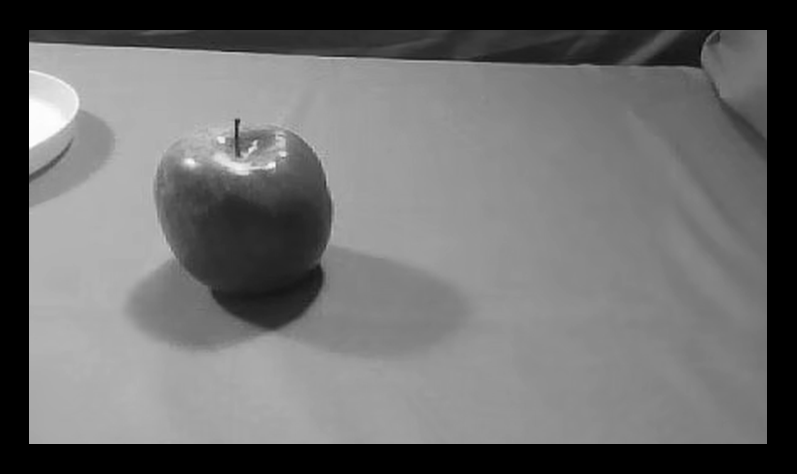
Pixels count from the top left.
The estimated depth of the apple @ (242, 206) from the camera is fourteen inches.
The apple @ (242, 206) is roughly three inches across.
